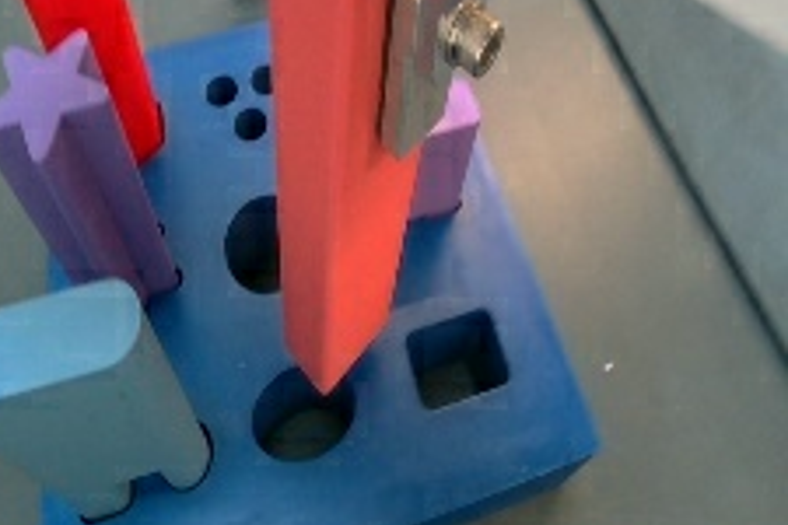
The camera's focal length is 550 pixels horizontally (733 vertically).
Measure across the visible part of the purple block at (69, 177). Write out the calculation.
Physical size ≈ 4.2 cm
Opposite edges: (19, 197), (130, 154)
Apparent size = √((130 - 19)² + (197 - 154)²) = 119 px
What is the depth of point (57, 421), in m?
0.153
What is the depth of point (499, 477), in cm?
22.4
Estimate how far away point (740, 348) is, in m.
0.299
